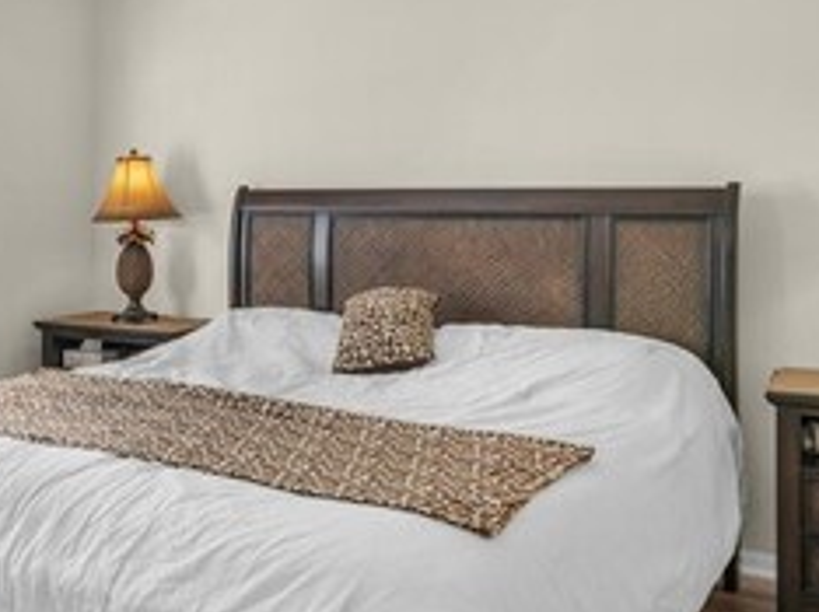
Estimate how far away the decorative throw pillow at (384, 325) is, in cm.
358.0
